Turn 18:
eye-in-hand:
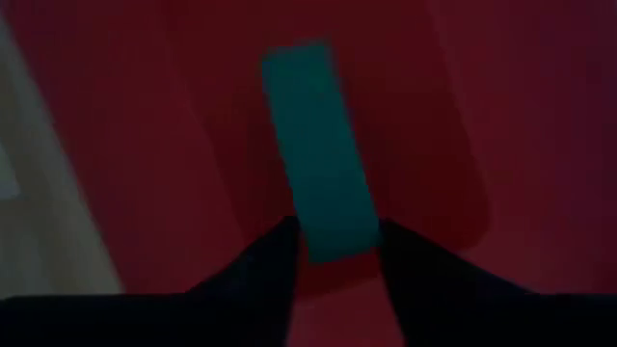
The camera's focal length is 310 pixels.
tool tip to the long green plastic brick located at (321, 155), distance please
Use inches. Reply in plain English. I'd put it at 1 inch.
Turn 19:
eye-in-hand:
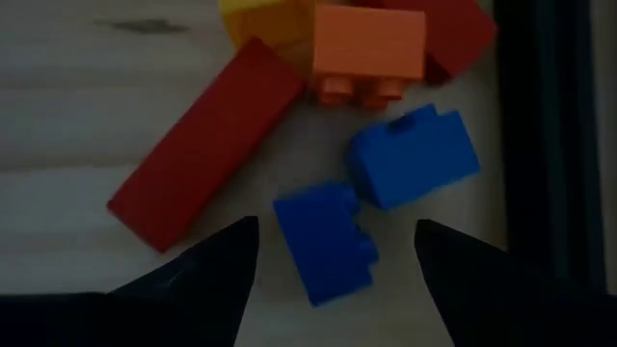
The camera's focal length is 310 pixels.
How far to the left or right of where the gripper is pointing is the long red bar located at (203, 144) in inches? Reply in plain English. Roughly 2 inches to the left for the long red bar located at (203, 144).
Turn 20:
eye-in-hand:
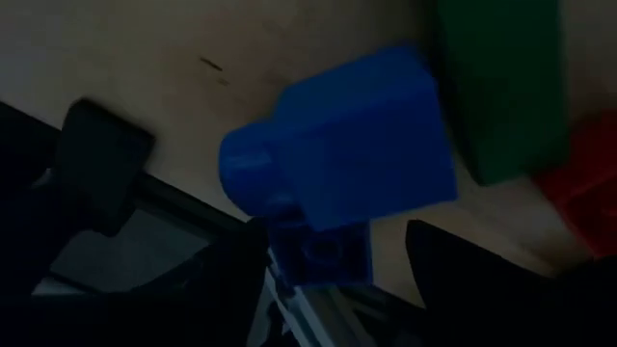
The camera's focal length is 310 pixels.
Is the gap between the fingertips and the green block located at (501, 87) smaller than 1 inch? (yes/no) No.
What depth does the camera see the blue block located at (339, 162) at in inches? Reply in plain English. 3 inches.
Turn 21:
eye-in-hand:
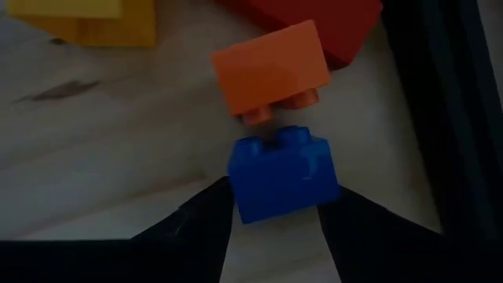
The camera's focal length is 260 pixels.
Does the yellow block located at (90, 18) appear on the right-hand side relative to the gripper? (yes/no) No.
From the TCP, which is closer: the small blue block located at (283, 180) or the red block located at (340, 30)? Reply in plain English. The small blue block is the nearer one.
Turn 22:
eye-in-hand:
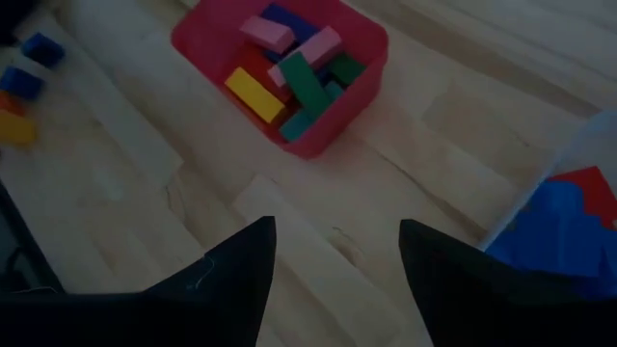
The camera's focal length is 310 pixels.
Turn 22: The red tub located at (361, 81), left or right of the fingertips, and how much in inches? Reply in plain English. Best guess: 1 inch to the right.
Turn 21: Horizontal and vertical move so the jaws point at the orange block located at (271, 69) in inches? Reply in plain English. Shift it 0 inches to the left and 2 inches up.
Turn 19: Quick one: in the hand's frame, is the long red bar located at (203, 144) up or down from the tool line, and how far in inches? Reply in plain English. Roughly 1 inch up.
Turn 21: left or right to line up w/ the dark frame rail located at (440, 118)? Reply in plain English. Right.
